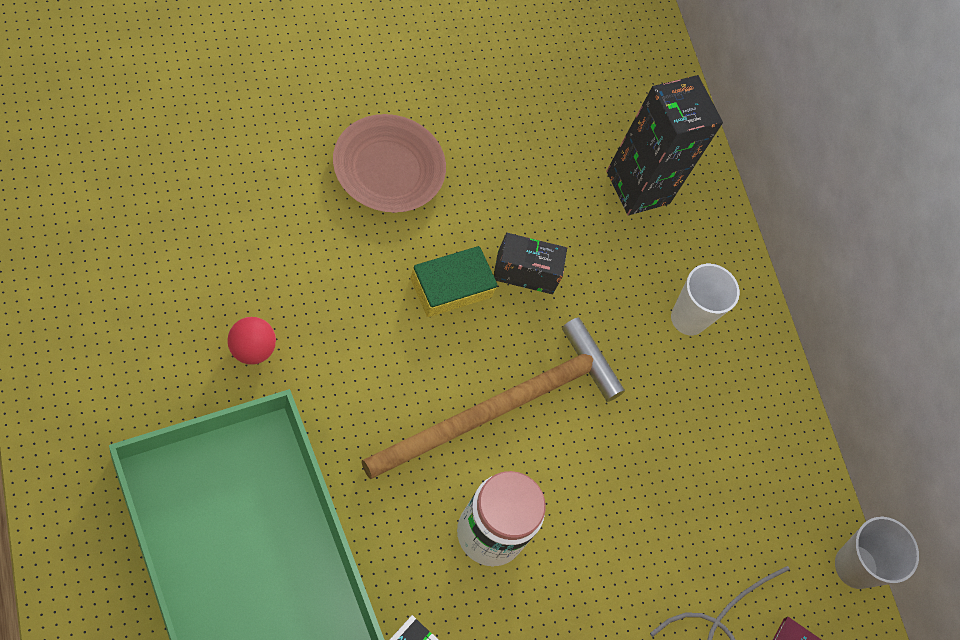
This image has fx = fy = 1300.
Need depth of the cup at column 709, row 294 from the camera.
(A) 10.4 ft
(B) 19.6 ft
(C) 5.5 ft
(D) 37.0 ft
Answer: C
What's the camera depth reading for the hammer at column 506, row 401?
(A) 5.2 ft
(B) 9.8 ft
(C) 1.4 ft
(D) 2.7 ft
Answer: A
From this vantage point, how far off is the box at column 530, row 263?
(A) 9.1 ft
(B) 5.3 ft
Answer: B
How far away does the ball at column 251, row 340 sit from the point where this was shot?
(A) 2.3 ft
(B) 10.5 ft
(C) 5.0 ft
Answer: C
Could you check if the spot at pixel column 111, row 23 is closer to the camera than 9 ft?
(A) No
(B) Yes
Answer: B
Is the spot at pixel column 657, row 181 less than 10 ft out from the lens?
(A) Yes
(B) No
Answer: A
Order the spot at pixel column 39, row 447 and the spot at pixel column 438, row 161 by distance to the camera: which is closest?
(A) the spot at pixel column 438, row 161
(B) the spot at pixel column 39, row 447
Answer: B
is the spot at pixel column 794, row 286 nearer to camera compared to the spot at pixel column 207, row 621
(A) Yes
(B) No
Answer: B
